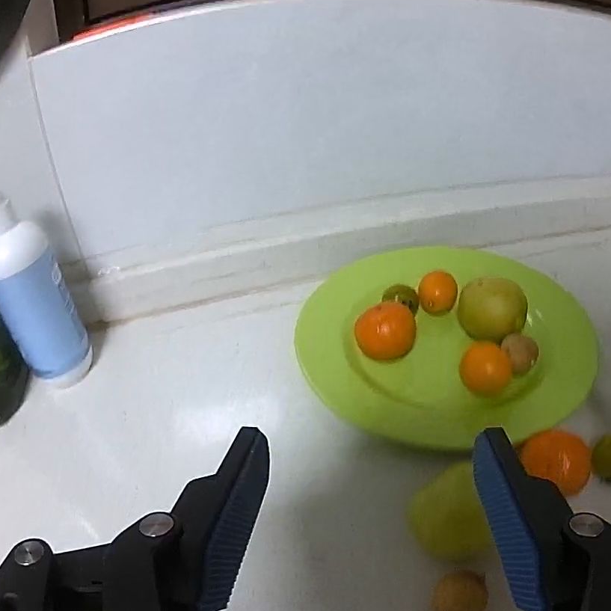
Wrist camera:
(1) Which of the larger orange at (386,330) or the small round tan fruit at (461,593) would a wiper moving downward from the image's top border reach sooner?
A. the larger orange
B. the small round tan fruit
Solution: A
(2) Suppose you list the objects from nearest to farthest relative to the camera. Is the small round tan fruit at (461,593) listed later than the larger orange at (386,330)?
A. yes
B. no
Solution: B
